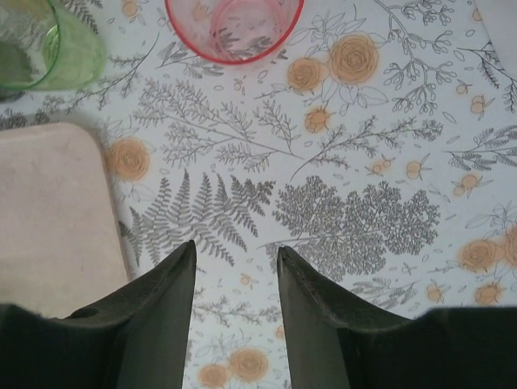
jaw tip to the green tumbler at x=23, y=44 distance: 30.0 cm.
